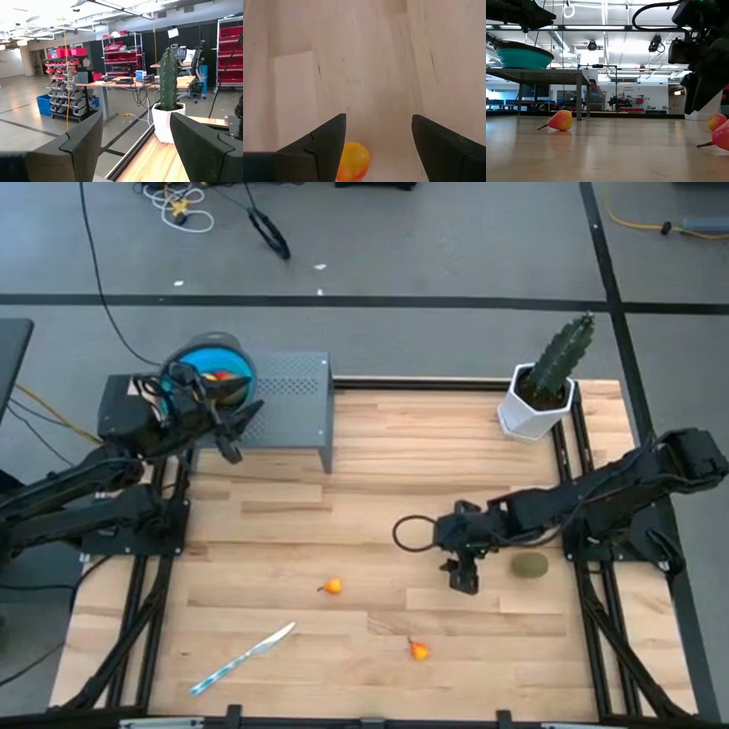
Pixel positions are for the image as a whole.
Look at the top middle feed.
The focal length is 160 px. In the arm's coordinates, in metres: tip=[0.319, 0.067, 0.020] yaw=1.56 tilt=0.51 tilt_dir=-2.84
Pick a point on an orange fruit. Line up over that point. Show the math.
Orange fruit: at (353, 161)
Going straight down, the gripper lands at: (384, 118)
Error right in the picture: about -0.022 m
Error up in the picture: about -0.030 m
Picture right, in the arm's axes = (cos(yaw), sin(yaw)) = (cos(1.56), sin(1.56)) = (0.011, 1.000)
Picture up, in the arm's axes = (-sin(yaw), cos(yaw)) = (-1.000, 0.011)
Move = error right * picture right + error up * picture up = -0.022 * (0.011, 1.000) + (-0.030) * (-1.000, 0.011) = (0.030, -0.022) m
Target = tip + move = (0.319, 0.067) + (0.030, -0.022) = (0.349, 0.045) m
Length of the move = sqrt(0.030^2 + (-0.022)^2) = 0.037 m
Already lined up (within 0.02 m)? 0.037 >= 0.02, so no
